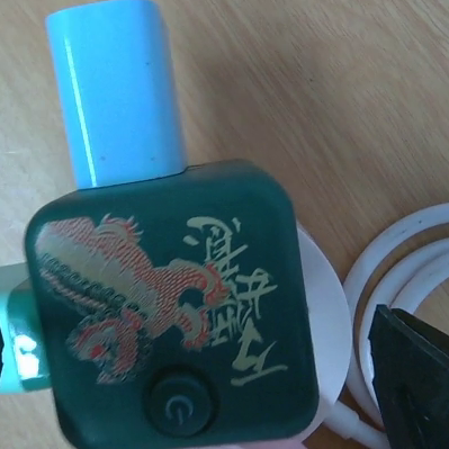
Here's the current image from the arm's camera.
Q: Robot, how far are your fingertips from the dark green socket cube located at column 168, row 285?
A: 15 mm
